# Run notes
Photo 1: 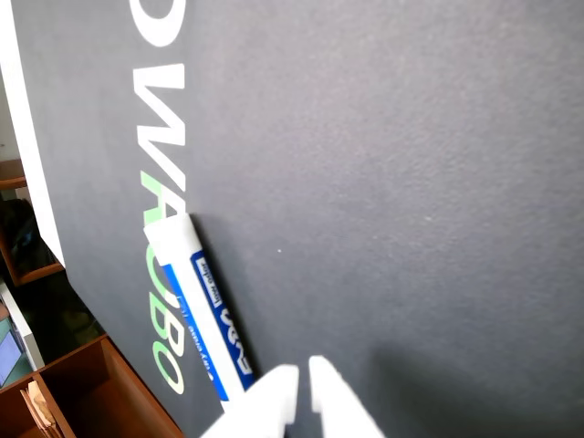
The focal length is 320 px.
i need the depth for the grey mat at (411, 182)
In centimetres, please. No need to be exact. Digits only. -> 7
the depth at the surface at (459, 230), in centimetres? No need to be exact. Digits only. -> 7
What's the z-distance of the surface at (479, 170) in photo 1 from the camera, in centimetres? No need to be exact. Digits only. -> 6
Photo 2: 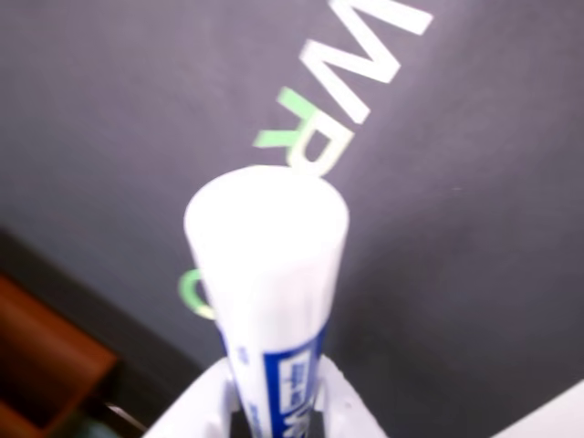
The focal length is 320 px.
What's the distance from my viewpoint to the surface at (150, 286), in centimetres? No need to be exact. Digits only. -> 23
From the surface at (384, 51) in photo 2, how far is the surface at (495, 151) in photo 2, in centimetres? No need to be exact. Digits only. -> 7
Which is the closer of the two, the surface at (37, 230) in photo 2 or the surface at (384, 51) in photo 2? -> surface at (384, 51) in photo 2
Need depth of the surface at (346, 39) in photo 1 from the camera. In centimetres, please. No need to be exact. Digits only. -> 7
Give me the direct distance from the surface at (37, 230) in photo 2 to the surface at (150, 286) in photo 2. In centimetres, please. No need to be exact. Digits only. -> 9
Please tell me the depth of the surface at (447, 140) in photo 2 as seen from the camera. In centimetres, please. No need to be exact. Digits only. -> 15
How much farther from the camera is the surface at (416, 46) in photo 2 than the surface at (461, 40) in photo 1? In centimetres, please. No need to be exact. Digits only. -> 7
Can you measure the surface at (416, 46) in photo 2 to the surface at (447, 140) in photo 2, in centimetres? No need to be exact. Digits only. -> 4
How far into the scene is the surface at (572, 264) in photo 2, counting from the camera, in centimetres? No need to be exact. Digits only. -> 15
